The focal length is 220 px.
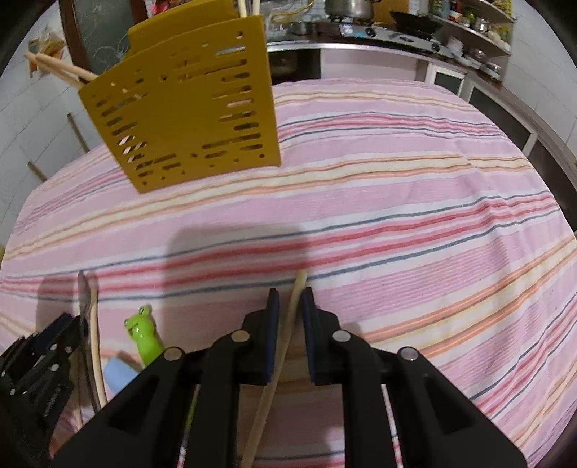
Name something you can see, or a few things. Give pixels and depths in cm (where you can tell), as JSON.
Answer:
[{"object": "chopstick", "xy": [285, 346], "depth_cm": 10.8}, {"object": "frog handle", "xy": [144, 335], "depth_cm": 10.3}, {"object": "spatula", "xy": [117, 374]}]

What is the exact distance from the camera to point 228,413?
0.137ft

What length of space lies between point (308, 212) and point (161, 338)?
0.130 metres

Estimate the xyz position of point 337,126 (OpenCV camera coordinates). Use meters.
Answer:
(0.051, -0.117, 0.211)

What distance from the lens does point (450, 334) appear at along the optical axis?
99mm

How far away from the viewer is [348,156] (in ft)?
0.601

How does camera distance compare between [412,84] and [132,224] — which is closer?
[132,224]

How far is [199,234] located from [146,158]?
0.299ft

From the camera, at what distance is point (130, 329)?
104 millimetres

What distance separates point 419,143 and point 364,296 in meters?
0.178

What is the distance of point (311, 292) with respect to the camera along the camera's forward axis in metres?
0.115

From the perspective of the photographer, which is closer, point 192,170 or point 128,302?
point 128,302

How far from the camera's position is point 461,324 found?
100mm

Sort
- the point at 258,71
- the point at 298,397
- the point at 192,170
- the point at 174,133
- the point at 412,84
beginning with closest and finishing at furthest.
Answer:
the point at 298,397, the point at 258,71, the point at 174,133, the point at 192,170, the point at 412,84

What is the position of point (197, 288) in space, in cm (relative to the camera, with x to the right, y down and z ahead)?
(-5.8, 3.3, 12.9)

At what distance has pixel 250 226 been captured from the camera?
5.94 inches

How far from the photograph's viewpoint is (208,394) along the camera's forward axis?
4.7 cm

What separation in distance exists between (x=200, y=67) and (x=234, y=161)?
88 millimetres
